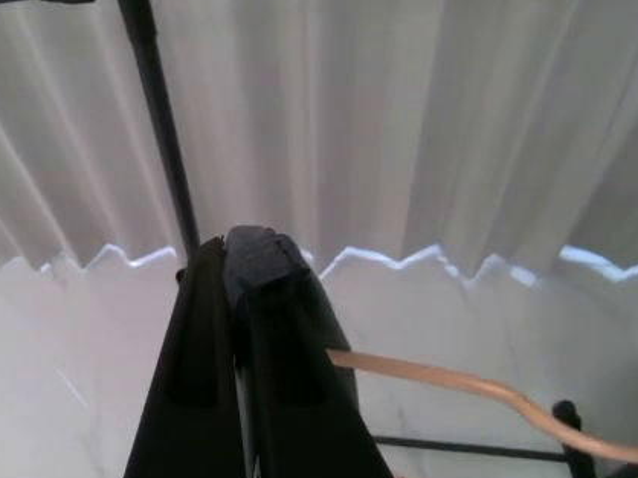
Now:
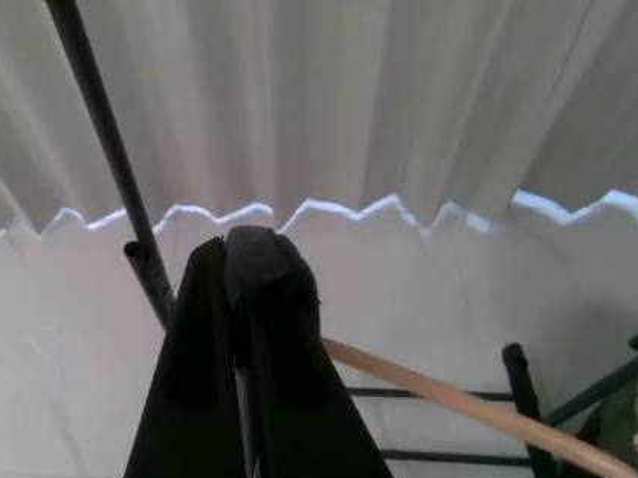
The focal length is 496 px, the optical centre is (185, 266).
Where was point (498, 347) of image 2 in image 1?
[548, 403]
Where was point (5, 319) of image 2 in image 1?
[45, 350]
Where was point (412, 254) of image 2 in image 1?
[455, 304]
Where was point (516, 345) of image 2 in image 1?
[568, 402]
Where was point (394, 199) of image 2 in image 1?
[436, 249]
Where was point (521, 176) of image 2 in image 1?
[569, 229]
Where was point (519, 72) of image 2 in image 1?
[564, 126]
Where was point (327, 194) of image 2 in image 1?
[368, 242]
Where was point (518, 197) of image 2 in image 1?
[565, 252]
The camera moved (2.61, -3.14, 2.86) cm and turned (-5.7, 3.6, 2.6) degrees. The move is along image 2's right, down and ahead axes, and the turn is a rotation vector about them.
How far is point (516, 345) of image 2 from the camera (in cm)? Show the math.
In image 1: (568, 402)
Lens distortion: small
Corrected for the turn = (568, 402) rotated by (5.7, -3.6, -2.6) degrees = (518, 330)
Shift in y = 330 - 345 = -15 px
Pixels from centre = 330 - 266 = 64 px
Depth = (focal length · move down - pixels from centre · move ahead) / shift = (496 · (-3.14) - 64 · 2.86) / (-15) = (-1557.44 - 183.04) / (-15) = -1740.48 / (-15) = 116.0 cm
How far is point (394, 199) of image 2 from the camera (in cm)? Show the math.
In image 1: (436, 249)
Lens distortion: small
Corrected for the turn = (436, 249) rotated by (5.7, -3.6, -2.6) degrees = (398, 190)
Shift in y = 190 - 199 = -9 px, too small to triangulate
Depth by eye ≈ 146.0 cm
